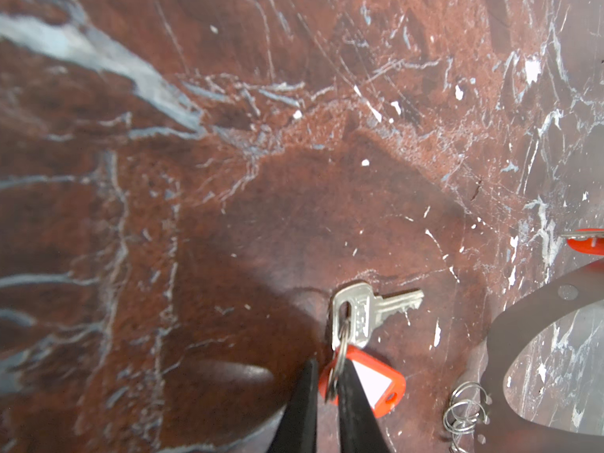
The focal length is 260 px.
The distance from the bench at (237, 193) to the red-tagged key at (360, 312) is 6.3 centimeters.
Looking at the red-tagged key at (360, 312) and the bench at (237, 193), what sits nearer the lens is the bench.
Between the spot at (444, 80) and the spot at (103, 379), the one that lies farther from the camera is the spot at (444, 80).
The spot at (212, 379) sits 8.2 centimeters from the camera.
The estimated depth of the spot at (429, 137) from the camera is 11.2 centimeters.
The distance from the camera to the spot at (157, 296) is 7.2 centimeters.
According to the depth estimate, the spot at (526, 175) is 16.0 centimeters from the camera.
